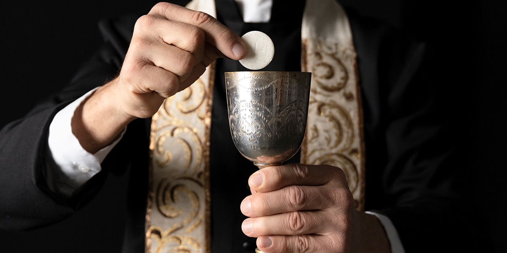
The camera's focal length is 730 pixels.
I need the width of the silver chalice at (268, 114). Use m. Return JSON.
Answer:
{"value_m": 0.08}
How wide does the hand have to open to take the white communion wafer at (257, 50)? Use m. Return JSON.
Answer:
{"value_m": 0.03}
